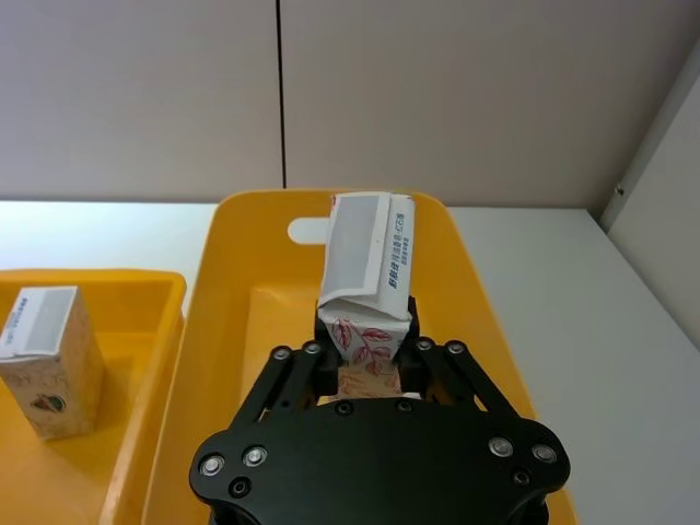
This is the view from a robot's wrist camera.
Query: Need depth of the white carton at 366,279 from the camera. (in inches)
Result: 6
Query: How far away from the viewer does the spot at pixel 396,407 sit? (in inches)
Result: 5
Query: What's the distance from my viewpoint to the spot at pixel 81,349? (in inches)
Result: 11
